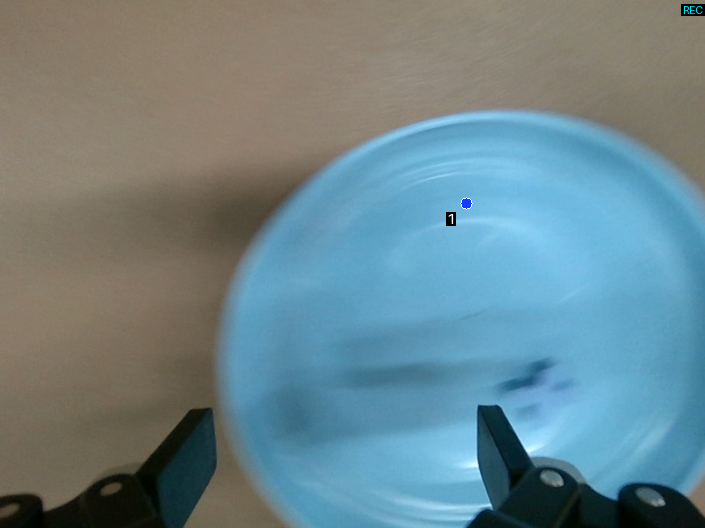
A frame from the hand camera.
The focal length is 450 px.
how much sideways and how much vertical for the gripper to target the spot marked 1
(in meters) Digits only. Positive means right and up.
[0.047, 0.076]
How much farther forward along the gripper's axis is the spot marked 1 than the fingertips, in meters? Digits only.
0.021
